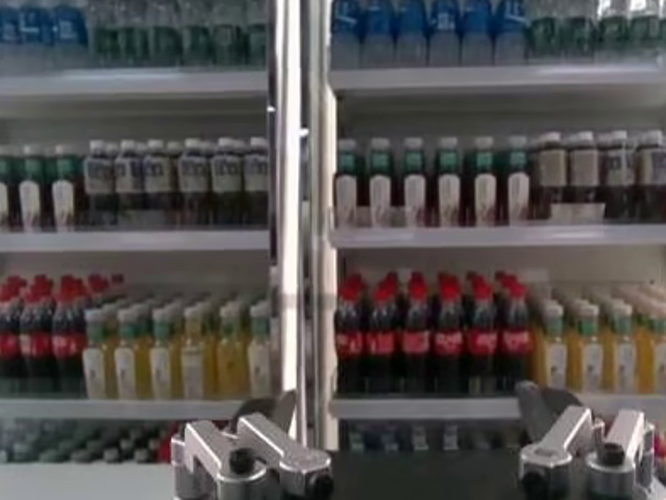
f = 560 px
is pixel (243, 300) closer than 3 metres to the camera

yes

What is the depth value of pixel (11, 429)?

1.53 metres

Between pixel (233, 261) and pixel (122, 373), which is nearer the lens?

pixel (122, 373)

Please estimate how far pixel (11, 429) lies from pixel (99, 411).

0.48 metres

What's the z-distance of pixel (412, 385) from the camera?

1.17 metres

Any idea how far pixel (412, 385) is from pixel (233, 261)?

0.63 metres

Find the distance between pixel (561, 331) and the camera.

1.13 metres

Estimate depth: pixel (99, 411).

1.22 metres

